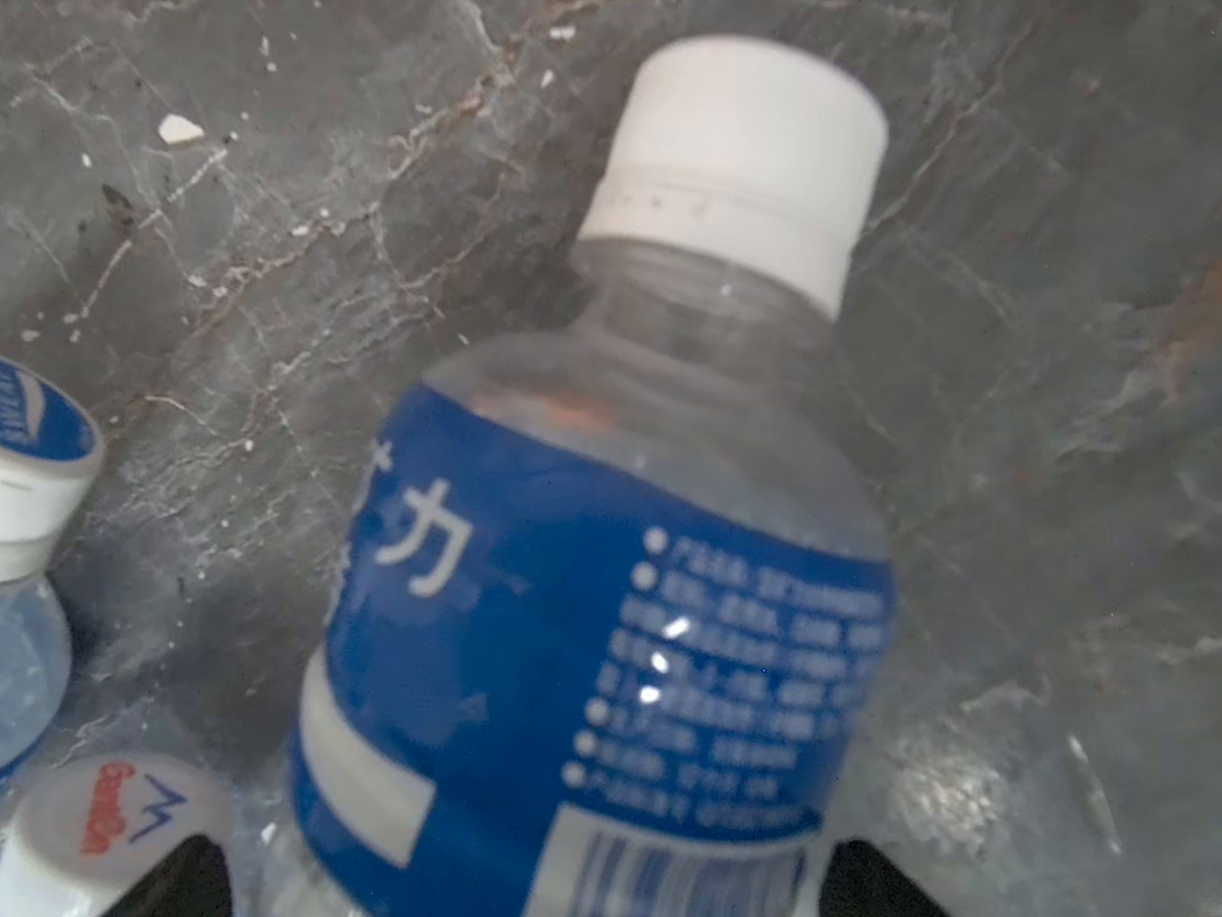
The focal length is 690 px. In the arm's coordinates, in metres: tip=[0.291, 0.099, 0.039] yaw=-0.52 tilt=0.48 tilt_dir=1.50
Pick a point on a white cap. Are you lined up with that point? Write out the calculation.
White cap: at (751, 130)
Where the gripper would land: (519, 869)
Error right in the image ≈ 0.028 m
Error up in the image ≈ 0.084 m
Image right, in the arm's axes = (cos(yaw), sin(yaw)) = (cos(-0.52), sin(-0.52)) = (0.868, -0.497)
Image up, in the arm's axes = (-sin(yaw), cos(yaw)) = (0.497, 0.868)
Move = error right × image right + error up × image up = 0.028 × (0.868, -0.497) + 0.084 × (0.497, 0.868) = (0.066, 0.059) m
Target = tip + move = (0.291, 0.099) + (0.066, 0.059) = (0.357, 0.158) m
Length of the move = √(0.066² + 0.059²) = 0.089 m
Lined up (within 0.02 m)? 0.089 ≥ 0.02, so no
